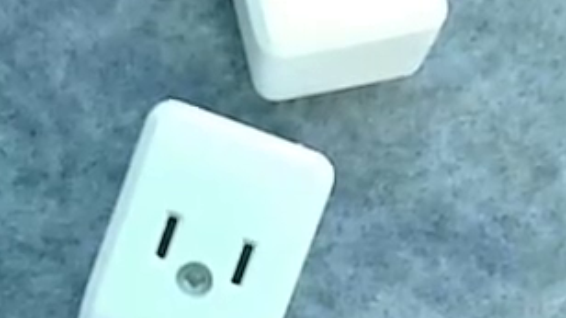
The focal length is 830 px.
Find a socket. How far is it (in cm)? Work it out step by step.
Pixel: (201, 241)
Edges: (102, 244), (285, 309)
Size in the image = sqrt((285 - 102)**2 + (309 - 244)**2) = 194 px
Real size ~ 3.1 cm
Distance = focal length * real size / size in the image = 830 * 3.1 / 194 = 13.3 cm
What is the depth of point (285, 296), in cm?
13.1
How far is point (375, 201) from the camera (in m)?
0.155
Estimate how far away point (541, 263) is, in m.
0.157
